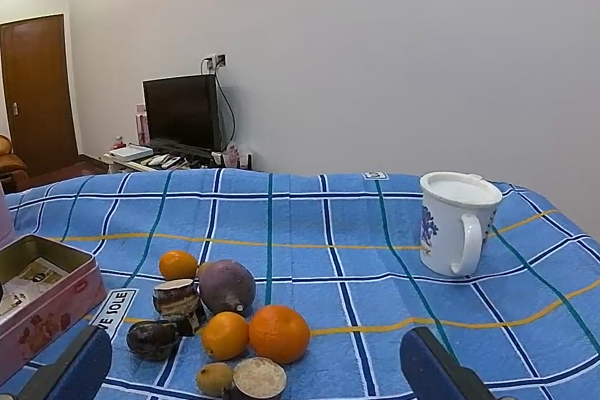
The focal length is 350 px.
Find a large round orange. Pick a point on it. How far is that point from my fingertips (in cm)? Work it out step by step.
Where the fingertips would meet: pixel (257, 325), depth ≈ 12.9 cm
Large round orange: pixel (280, 333), depth ≈ 25.3 cm
Forward = object depth − fingertip depth = 25.3 − 12.9 = 12.4 cm
Right of the fingertips ≈ 1.8 cm
Down from the fingertips ≈ 4.2 cm
Straight-line distance = √(forward² + right² + down²) = √(12.4² + 1.8² + 4.2²) = 13.2 cm
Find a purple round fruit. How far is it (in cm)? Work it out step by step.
Position in the image: (226, 284)
Opposite edges: (199, 287), (255, 286)
Size in the image = √((255 − 199)² + (287 − 286)²) = 56 px
Actual size ≈ 4.9 cm
Depth = focal length × actual size / size in the image = 350 × 4.9 / 56 = 30.6 cm
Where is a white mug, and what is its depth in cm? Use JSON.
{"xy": [457, 204], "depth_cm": 31.3}
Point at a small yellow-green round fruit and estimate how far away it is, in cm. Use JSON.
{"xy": [214, 377], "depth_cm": 22.8}
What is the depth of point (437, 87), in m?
1.10
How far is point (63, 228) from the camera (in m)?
0.49
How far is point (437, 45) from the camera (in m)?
1.03
